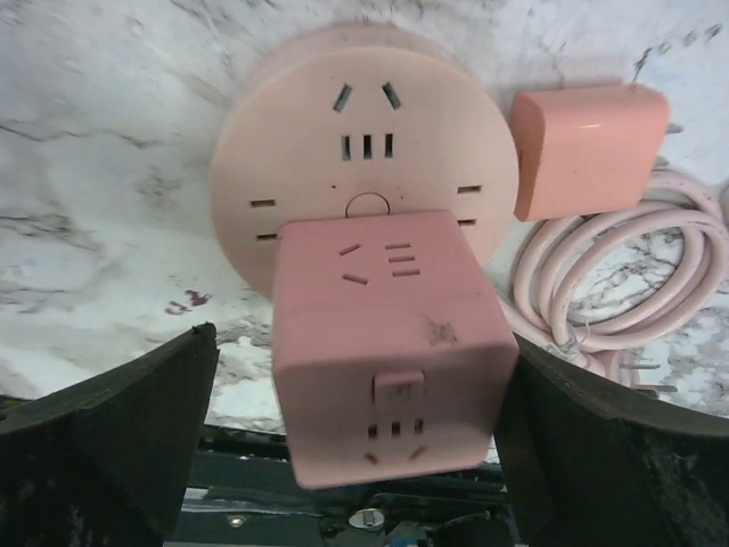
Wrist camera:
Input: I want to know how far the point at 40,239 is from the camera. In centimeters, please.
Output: 16.9 cm
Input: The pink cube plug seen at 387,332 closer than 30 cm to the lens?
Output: yes
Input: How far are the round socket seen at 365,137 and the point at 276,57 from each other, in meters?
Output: 0.037 m
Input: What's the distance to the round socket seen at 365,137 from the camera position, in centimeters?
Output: 13.0 cm
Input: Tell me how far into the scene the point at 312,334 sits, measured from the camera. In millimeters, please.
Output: 106 mm
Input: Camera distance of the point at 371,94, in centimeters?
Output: 12.2 cm
